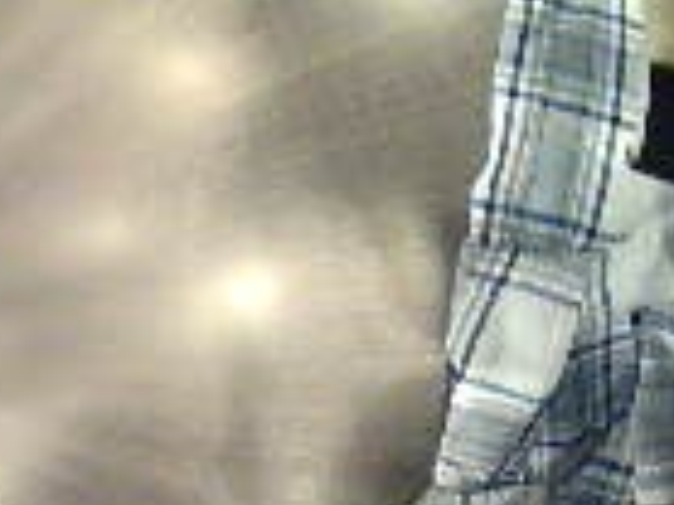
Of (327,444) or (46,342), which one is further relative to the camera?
(46,342)

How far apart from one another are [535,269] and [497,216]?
20mm

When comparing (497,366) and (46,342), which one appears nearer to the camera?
(497,366)

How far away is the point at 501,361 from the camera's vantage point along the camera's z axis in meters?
0.112

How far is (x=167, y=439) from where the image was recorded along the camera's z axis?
175 millimetres

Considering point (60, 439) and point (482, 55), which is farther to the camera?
point (60, 439)

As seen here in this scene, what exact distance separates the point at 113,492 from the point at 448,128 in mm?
315

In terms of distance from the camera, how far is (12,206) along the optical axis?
0.190 m

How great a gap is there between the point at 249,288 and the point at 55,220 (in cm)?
14.1

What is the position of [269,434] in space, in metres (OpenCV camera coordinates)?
(-0.028, 0.083, 0.152)

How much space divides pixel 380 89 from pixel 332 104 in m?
0.017

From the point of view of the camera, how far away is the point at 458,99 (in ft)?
0.359

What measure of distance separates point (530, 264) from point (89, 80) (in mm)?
212

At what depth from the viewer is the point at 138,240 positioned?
0.156 meters

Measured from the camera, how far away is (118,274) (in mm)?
164

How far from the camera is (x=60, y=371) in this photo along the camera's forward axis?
0.201m

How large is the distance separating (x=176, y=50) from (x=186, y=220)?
0.248 feet

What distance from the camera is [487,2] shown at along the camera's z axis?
0.100 metres

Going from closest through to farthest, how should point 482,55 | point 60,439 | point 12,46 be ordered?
point 482,55
point 12,46
point 60,439

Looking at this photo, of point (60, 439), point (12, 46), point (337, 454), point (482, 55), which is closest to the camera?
point (482, 55)

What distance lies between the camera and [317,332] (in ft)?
0.448

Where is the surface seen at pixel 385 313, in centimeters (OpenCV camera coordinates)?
(1.7, 2.1, 12.8)

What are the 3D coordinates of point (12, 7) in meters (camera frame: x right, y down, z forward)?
(-0.226, -0.189, 0.163)
